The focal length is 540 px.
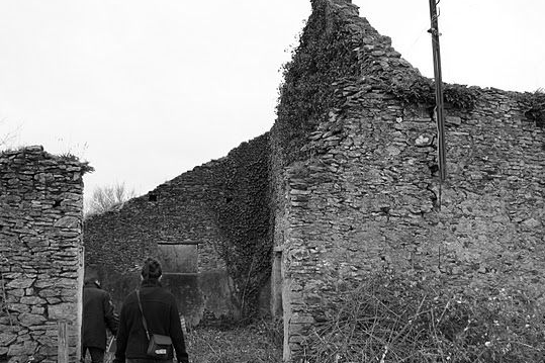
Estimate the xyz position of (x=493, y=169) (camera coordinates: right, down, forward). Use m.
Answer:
(3.29, -0.18, 7.78)

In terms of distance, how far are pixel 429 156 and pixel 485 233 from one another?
1418 millimetres

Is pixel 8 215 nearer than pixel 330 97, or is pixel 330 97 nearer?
pixel 8 215

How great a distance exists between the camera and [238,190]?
46.2 feet

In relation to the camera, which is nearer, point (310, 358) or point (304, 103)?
point (310, 358)

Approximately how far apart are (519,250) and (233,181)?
8.00 metres

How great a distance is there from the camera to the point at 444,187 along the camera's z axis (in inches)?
298

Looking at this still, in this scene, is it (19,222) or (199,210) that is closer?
(19,222)

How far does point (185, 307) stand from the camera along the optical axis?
43.7 feet

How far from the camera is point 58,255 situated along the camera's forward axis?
7.00 m

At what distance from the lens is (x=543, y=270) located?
306 inches

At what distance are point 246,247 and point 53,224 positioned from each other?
23.1 feet

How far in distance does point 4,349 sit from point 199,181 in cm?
772

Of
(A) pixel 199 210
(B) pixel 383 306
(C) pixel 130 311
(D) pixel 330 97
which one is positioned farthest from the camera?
(A) pixel 199 210

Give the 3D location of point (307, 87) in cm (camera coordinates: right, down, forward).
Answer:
(70, -182, 1052)

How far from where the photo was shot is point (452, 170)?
25.1ft

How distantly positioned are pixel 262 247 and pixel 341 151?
21.8 feet

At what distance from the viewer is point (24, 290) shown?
6868mm

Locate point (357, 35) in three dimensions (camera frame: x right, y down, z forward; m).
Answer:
(1.37, -2.33, 8.63)

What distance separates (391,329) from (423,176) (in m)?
2.32

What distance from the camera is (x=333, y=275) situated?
7.10 meters

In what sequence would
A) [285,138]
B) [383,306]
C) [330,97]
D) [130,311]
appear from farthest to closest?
[285,138], [330,97], [383,306], [130,311]

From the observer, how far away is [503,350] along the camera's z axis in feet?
19.6
